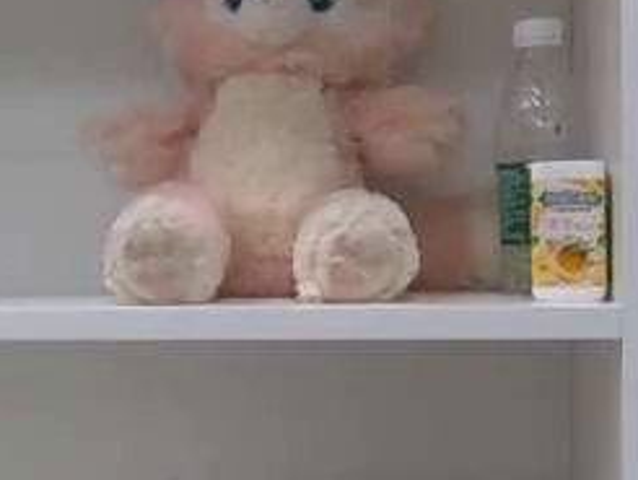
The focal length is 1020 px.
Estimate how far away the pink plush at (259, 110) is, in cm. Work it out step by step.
Actual size ≈ 22.8 cm
Edge pixels: (96, 126), (439, 94)
Apparent size = √((439 − 96)² + (126 − 94)²) = 344 px
Depth = focal length × actual size / apparent size = 1020 × 22.8 / 344 = 67.6 cm
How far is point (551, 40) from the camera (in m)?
0.661
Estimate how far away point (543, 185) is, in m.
0.577
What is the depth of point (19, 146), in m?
0.809
